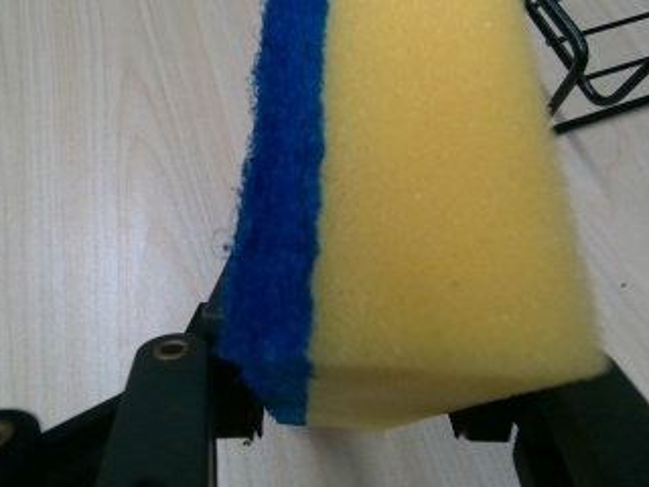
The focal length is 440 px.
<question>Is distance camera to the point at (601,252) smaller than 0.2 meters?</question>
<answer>yep</answer>
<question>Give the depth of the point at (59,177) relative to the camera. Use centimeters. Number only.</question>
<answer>17.5</answer>
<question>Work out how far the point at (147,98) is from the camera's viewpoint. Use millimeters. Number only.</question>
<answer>192</answer>
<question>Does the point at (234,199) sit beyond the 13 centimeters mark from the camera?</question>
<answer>yep</answer>
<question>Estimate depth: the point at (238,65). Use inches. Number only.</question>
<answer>7.8</answer>
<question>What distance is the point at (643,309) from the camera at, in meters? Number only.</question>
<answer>0.156</answer>
